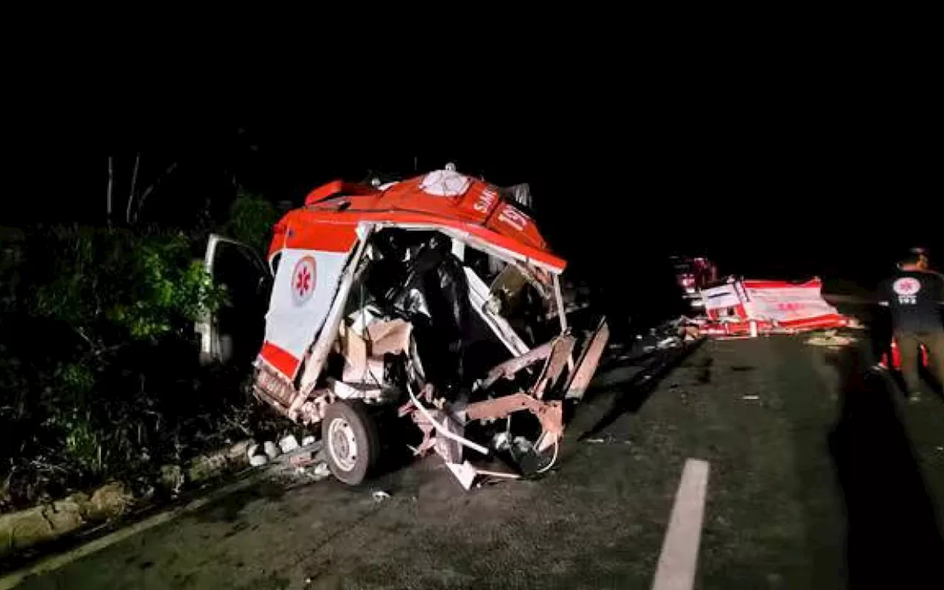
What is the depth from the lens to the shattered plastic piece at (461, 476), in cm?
503.9
